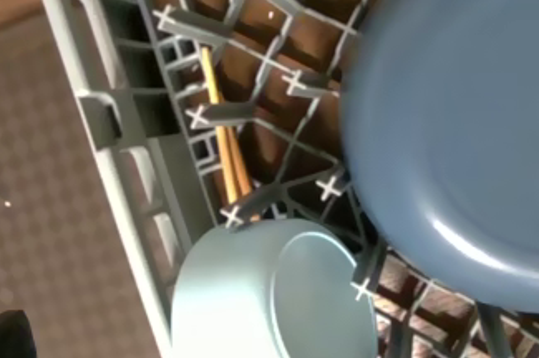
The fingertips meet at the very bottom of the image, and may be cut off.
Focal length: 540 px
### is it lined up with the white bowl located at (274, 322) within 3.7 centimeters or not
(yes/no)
No

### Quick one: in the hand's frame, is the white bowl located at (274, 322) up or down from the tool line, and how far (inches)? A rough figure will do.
Go 4 inches down.

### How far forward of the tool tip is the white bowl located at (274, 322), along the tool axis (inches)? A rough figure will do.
Close to 4 inches.

